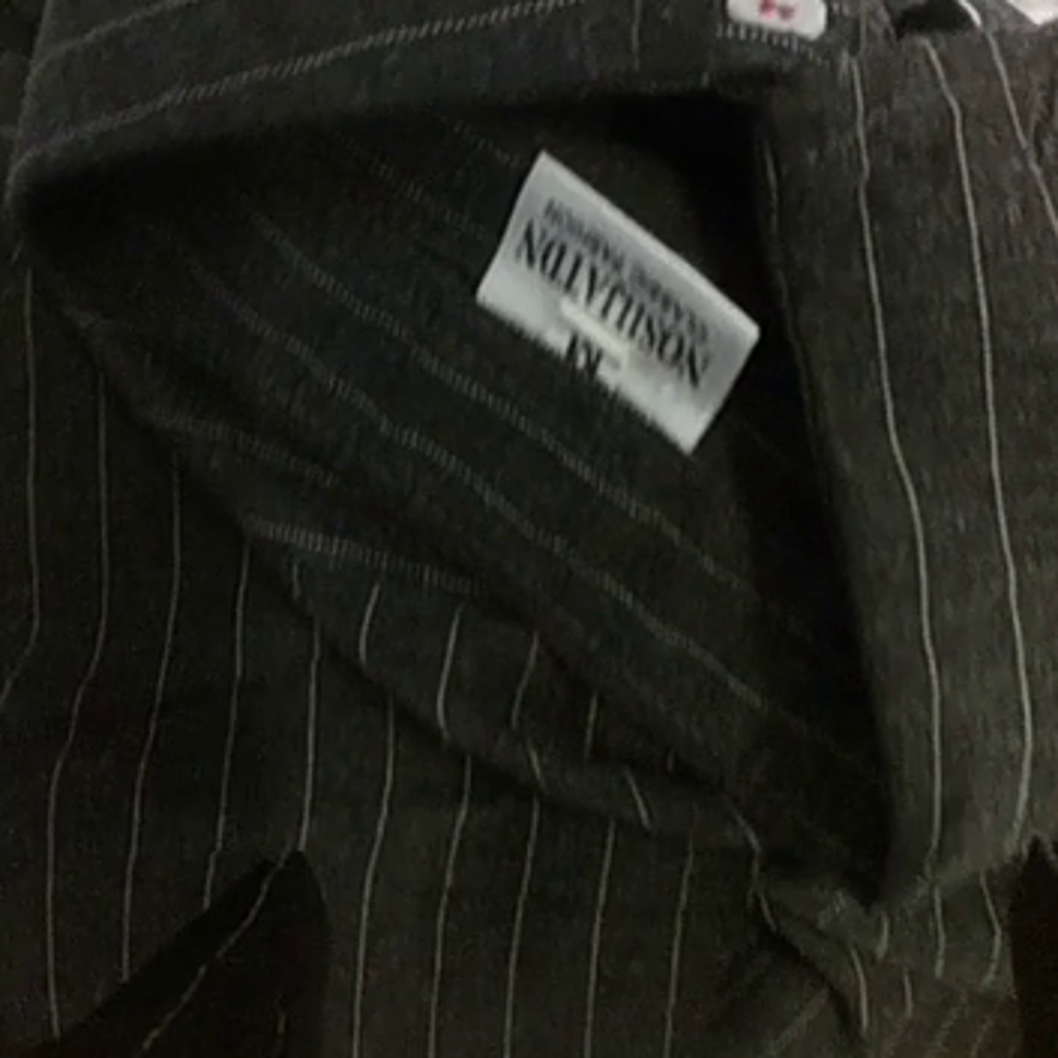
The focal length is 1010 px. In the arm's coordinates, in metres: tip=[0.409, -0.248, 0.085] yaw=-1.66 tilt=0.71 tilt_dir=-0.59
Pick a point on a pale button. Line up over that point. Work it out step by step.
Pale button: pixel (771, 4)
Where the gripper would land: (558, 826)
Error right in the picture ≈ 0.010 m
Error up in the picture ≈ 0.096 m
Picture right, in the arm's axes = (cos(yaw), sin(yaw)) = (cos(-1.66), sin(-1.66)) = (-0.089, -0.996)
Picture up, in the arm's axes = (-sin(yaw), cos(yaw)) = (0.996, -0.089)
Move = error right * picture right + error up * picture up = 0.010 * (-0.089, -0.996) + 0.096 * (0.996, -0.089) = (0.095, -0.019) m
New position = tip + move = (0.409, -0.248) + (0.095, -0.019) = (0.504, -0.267) m
Distance to move = sqrt(0.095^2 + (-0.019)^2) = 0.097 m
Lined up to begin with (within 0.02 m)? 0.097 >= 0.02, so no
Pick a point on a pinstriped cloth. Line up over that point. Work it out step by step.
Pinstriped cloth: pixel (199, 549)
Where the gripper would land: (558, 826)
Error right in the picture ≈ -0.050 m
Error up in the picture ≈ 0.038 m
Picture right, in the arm's axes = (cos(yaw), sin(yaw)) = (cos(-1.66), sin(-1.66)) = (-0.089, -0.996)
Picture up, in the arm's axes = (-sin(yaw), cos(yaw)) = (0.996, -0.089)
Move = error right * picture right + error up * picture up = -0.050 * (-0.089, -0.996) + 0.038 * (0.996, -0.089) = (0.042, 0.046) m
New position = tip + move = (0.409, -0.248) + (0.042, 0.046) = (0.451, -0.202) m
Distance to move = sqrt(0.042^2 + 0.046^2) = 0.062 m
Lined up to begin with (within 0.02 m)? 0.062 >= 0.02, so no
